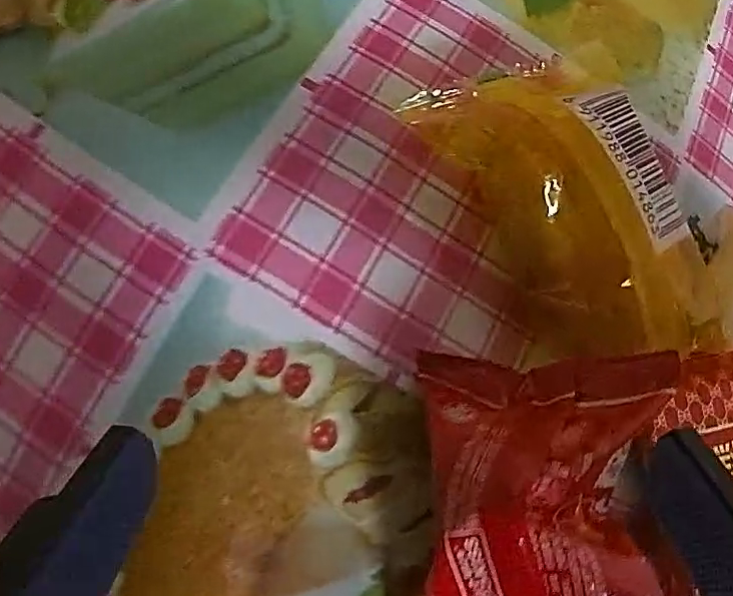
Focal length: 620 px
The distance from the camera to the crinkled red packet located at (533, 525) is 12 cm.
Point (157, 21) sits 17 cm from the camera.
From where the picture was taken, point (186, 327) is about 16 cm away.
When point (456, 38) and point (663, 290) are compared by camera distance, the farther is point (456, 38).
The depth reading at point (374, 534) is 16 cm.
